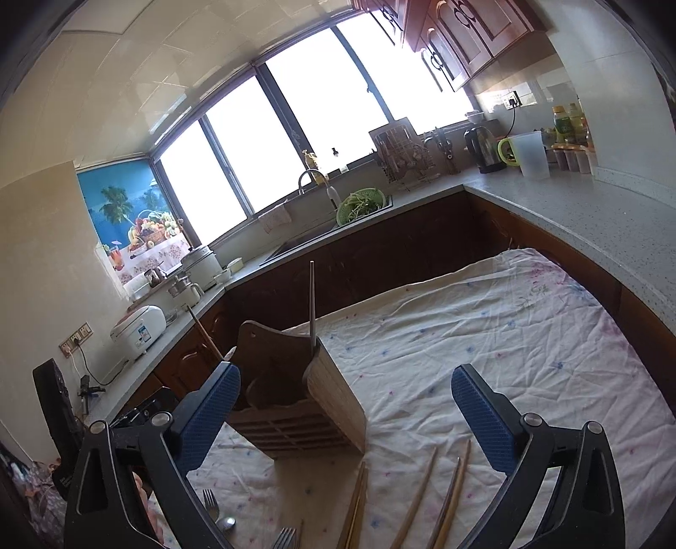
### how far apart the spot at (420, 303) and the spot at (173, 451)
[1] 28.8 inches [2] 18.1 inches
[2] 18.1 inches

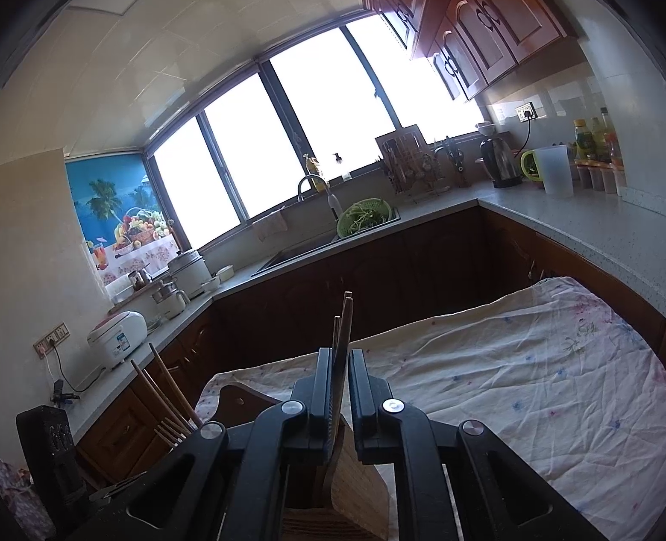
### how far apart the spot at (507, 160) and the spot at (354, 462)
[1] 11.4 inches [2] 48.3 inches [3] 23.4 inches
[2] 48.3 inches

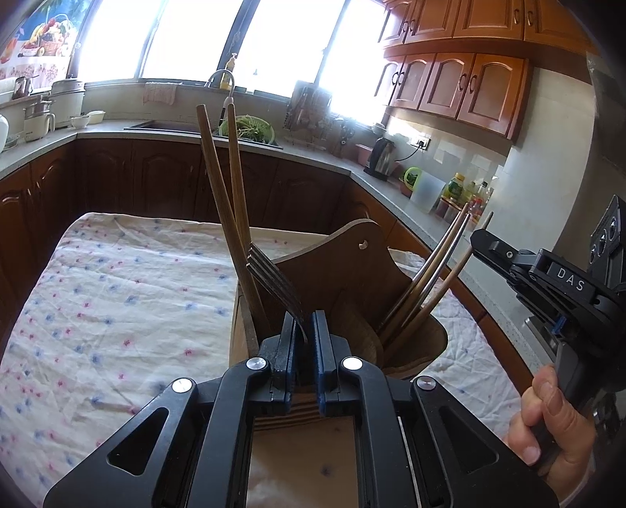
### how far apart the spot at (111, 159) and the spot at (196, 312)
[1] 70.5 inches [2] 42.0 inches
[2] 42.0 inches

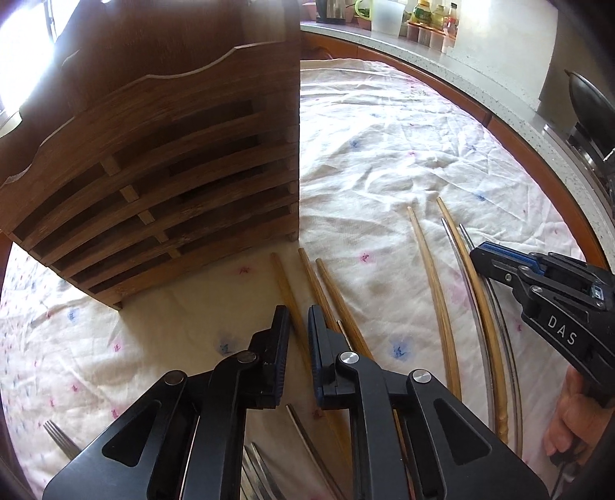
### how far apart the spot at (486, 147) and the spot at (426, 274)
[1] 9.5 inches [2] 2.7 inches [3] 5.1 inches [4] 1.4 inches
[1] 9.5 inches

